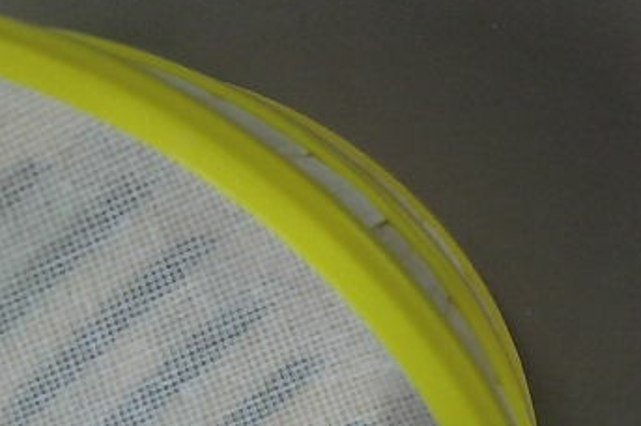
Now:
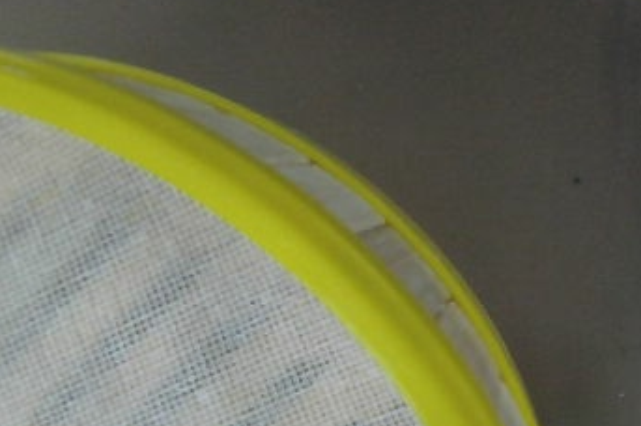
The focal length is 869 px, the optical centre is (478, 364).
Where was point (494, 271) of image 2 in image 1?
[615, 276]
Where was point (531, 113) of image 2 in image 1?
out of view
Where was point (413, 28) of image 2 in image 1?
out of view
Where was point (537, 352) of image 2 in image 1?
out of view
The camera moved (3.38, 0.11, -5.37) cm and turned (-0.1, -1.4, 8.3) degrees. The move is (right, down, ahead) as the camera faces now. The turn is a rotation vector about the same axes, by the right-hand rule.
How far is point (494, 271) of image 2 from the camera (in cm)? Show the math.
Match in image 1: (615, 276)
Lens distortion: small
Corrected for the turn = (615, 276) rotated by (0.1, 1.4, -8.3) degrees = (622, 254)
Parallax in x = 622 − 494 = 128 px
Pixels from centre = 622 − 478 = 144 px
Depth = (focal length × move right − pixels from centre × move ahead) ÷ parallax = (869 × 3.38 − 144 × (-5.37)) ÷ 128 = (2937.22 − (-773.28)) ÷ 128 = 3710.5 ÷ 128 = 29.0 cm
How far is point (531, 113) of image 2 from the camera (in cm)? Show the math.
Match in image 1: out of view, so can't triangulate
Depth by eye ≈ 27.6 cm
